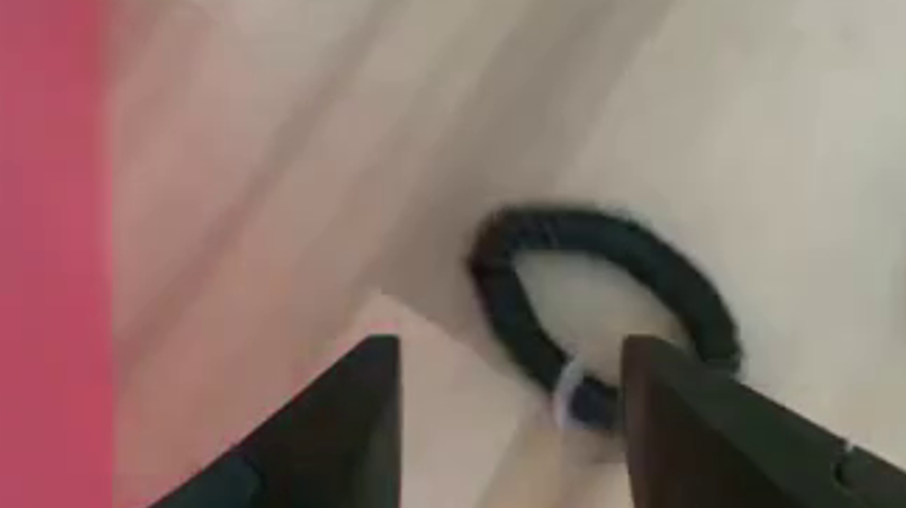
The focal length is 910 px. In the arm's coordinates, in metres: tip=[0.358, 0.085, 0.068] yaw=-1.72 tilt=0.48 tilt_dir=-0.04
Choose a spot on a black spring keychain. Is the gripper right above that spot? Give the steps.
Black spring keychain: at (596, 304)
Spot straight below the gripper: (505, 364)
Gap right in the picture ≈ 0.019 m
Gap up in the picture ≈ 0.013 m
Picture right, in the arm's axes = (cos(yaw), sin(yaw)) = (cos(-1.72), sin(-1.72)) = (-0.149, -0.989)
Picture up, in the arm's axes = (-sin(yaw), cos(yaw)) = (0.989, -0.149)
Move = gap right × picture right + gap up × picture up = 0.019 × (-0.149, -0.989) + 0.013 × (0.989, -0.149) = (0.010, -0.021) m
Target = tip + move = (0.358, 0.085) + (0.010, -0.021) = (0.368, 0.064) m
Distance to move = √(0.010² + (-0.021)²) = 0.023 m
Lined up (within 0.02 m)? 0.023 ≥ 0.02, so no
